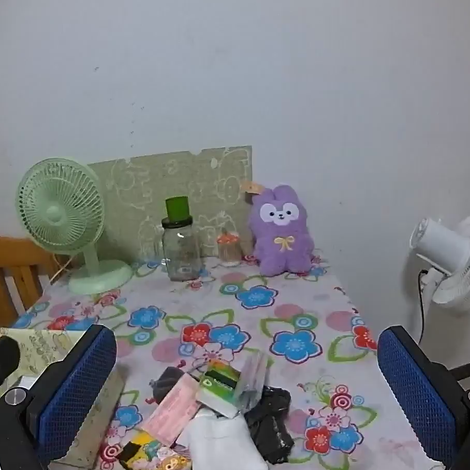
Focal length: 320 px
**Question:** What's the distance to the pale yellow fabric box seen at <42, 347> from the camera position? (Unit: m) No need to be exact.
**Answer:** ~0.36 m

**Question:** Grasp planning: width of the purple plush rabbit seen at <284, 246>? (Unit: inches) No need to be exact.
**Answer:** ~5 in

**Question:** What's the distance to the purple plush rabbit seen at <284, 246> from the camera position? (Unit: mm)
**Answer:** ~702 mm

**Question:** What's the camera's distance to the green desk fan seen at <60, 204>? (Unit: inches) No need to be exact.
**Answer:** ~22 in

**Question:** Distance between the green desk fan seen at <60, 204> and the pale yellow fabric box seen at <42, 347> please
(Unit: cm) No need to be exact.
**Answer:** ~31 cm

